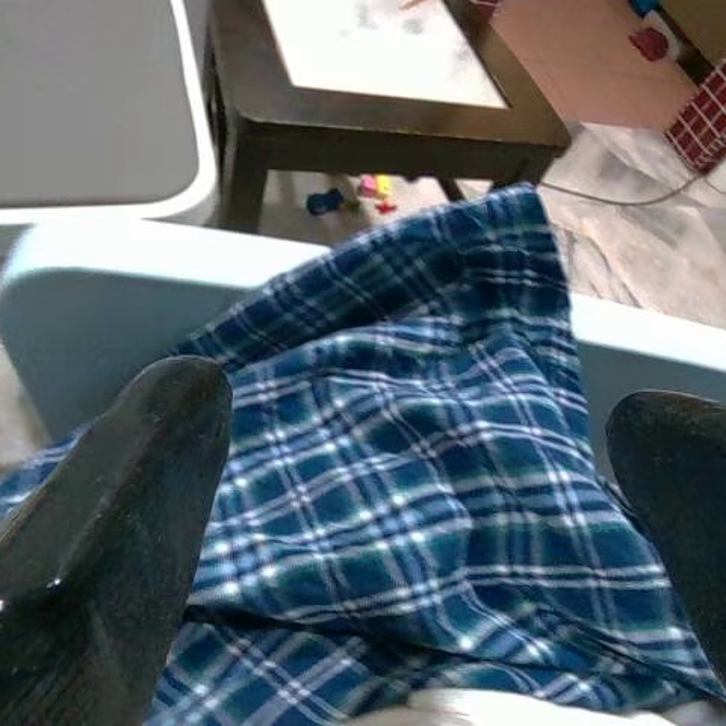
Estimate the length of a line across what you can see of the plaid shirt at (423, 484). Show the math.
Physical size ≈ 13.5 cm
Edge pixels: (411, 218), (433, 685)
Size in the image = sqrt((433 - 411)^2 + (685 - 218)^2) = 468 px
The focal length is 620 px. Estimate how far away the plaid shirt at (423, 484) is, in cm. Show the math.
Distance = focal length * physical size / size in the image = 620 * 13.5 / 468 = 17.9 cm
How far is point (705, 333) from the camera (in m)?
0.29
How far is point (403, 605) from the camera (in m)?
0.15
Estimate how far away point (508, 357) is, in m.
0.20
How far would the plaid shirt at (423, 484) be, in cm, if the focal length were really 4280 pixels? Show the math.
Distance = focal length * physical size / size in the image = 4280 * 13.5 / 468 = 123.5 cm
